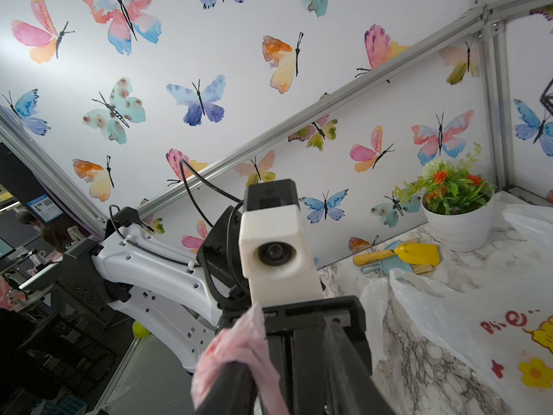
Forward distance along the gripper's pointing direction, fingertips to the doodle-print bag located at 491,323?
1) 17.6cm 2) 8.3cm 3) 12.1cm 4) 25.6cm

1

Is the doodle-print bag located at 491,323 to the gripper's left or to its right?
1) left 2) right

2

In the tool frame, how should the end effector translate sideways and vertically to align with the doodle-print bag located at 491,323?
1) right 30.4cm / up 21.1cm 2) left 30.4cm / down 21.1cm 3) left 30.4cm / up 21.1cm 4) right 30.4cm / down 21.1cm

4

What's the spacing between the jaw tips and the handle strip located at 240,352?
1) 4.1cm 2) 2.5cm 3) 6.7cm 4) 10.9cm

2

